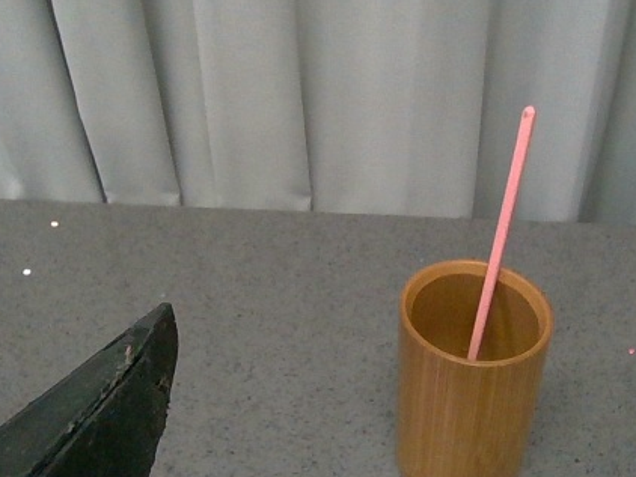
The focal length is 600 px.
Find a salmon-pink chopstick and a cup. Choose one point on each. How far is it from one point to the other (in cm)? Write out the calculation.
Salmon-pink chopstick: pixel (528, 121), depth ~ 33.8 cm
Cup: pixel (467, 410), depth ~ 31.1 cm
Offset across the image ~ 15.8 cm
Depth offset = 33.8 - 31.1 = 2.7 cm
Total distance = sqrt(offset across the image**2 + depth offset**2) = sqrt(15.8**2 + 2.7**2) = 16.0 cm
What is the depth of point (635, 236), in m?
0.597
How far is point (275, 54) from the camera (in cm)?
54.6
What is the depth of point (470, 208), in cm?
63.8
